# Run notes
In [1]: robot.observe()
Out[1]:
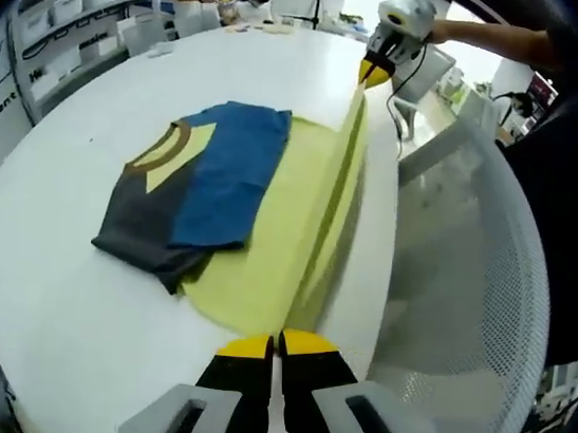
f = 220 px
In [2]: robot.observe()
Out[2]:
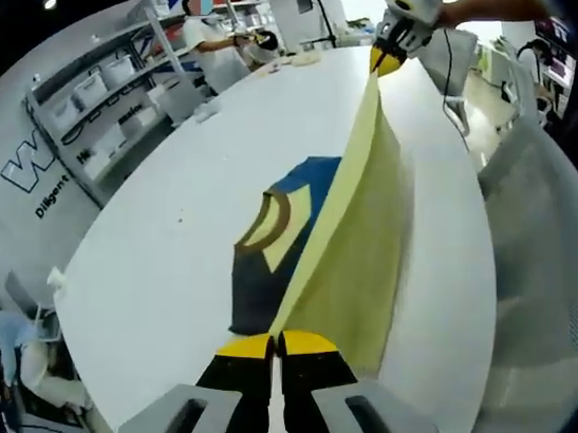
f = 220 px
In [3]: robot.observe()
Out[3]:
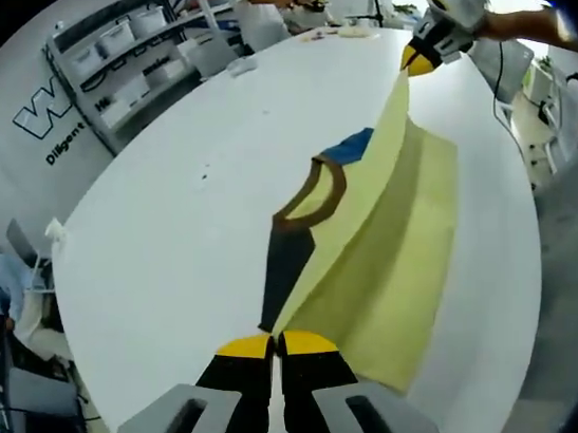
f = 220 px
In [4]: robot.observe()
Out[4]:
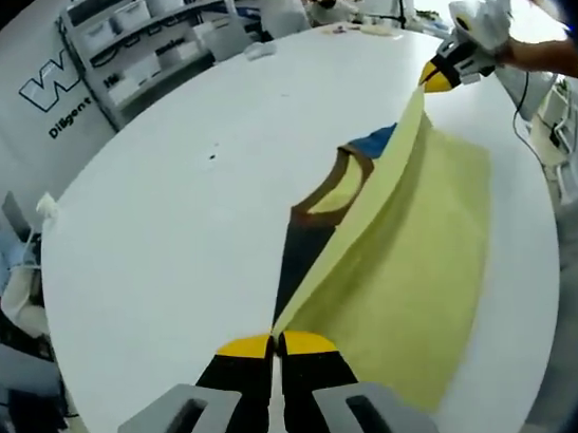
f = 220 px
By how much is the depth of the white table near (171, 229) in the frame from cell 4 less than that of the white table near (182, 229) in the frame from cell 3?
5.8 cm.
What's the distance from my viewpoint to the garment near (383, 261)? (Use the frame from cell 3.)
Approx. 21.9 cm.
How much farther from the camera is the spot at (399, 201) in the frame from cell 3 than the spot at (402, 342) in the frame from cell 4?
12.4 cm.
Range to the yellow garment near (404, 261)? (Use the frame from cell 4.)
Approx. 18.1 cm.
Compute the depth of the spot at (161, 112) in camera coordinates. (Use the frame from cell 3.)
Approx. 203.0 cm.
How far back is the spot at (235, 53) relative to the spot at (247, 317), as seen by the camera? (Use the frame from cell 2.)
Approx. 106.5 cm.
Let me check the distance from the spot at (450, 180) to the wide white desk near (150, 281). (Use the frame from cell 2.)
Approx. 59.5 cm.
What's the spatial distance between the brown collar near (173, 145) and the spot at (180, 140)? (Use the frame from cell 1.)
Approx. 1.3 cm.
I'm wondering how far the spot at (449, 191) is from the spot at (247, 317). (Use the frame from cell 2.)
Approx. 37.3 cm.
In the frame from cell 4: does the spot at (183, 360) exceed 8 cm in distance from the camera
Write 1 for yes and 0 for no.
1
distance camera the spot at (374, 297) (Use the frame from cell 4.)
Approx. 16.5 cm.
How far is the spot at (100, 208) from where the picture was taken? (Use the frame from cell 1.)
Approx. 23.3 cm.
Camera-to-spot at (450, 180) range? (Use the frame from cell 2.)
Approx. 32.4 cm.
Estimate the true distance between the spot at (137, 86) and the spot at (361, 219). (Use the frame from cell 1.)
Approx. 68.9 cm.
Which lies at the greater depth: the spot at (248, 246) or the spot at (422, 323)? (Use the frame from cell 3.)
The spot at (248, 246).
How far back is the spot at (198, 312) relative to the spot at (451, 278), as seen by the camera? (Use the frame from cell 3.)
Approx. 4.5 cm.
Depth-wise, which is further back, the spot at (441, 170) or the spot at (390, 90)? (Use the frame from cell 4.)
The spot at (390, 90).
